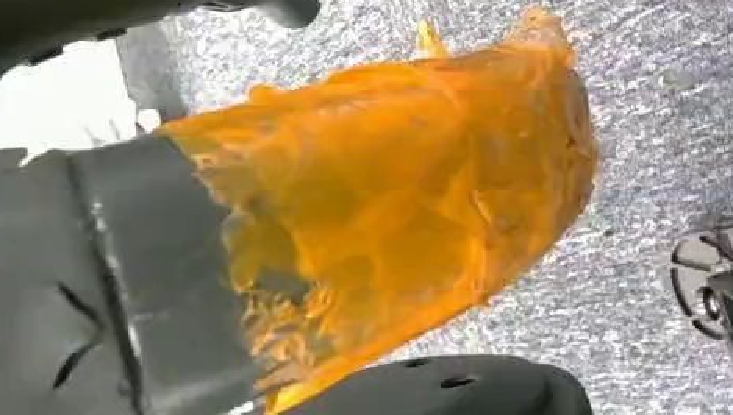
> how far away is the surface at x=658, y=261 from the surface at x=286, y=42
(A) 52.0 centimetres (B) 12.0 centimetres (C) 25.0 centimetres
A
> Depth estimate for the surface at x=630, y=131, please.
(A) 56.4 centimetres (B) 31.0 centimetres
A
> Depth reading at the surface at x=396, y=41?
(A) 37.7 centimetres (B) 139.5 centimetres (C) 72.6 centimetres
C
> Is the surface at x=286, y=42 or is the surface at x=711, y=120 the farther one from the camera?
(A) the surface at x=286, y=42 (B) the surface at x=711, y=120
A
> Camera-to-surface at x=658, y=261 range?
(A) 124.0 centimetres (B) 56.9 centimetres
B
